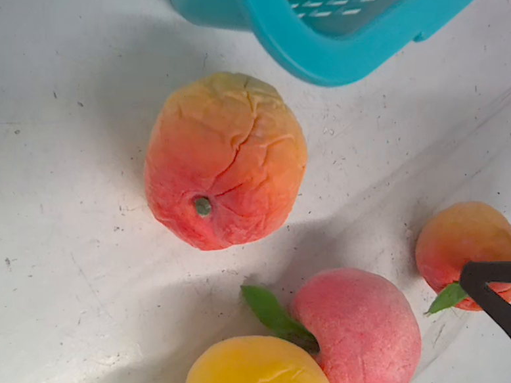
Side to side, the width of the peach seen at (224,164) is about 6.1 centimeters.
